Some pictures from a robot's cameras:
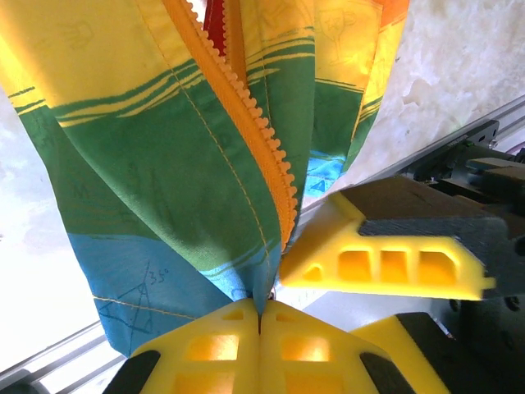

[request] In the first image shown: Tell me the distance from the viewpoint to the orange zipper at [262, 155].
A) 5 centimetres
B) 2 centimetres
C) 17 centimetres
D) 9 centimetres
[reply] D
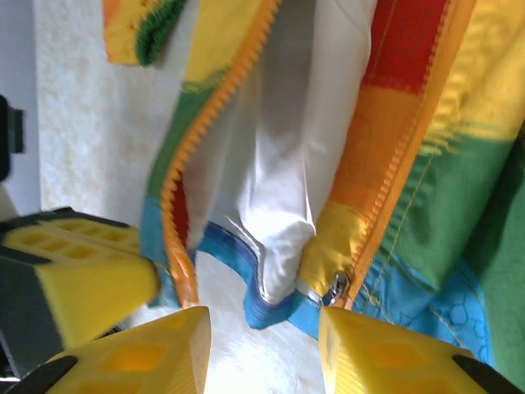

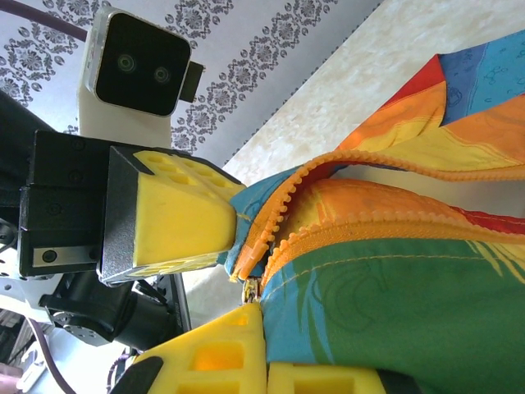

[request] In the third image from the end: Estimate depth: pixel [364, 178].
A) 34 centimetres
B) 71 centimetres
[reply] A
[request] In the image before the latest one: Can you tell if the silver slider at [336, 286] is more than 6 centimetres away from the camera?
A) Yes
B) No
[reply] A
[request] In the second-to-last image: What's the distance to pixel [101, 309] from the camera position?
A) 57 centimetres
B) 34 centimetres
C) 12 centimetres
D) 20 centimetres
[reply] C
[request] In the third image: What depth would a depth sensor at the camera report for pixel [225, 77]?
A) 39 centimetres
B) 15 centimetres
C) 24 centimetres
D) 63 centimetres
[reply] D
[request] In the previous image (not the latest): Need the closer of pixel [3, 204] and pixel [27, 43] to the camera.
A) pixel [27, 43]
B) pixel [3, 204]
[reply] B
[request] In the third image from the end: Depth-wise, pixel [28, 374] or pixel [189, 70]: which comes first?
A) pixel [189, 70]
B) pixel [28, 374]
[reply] A
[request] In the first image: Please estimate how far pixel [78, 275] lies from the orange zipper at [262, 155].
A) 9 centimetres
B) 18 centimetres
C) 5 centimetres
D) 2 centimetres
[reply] B
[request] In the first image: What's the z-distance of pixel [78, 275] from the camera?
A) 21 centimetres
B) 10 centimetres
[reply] A
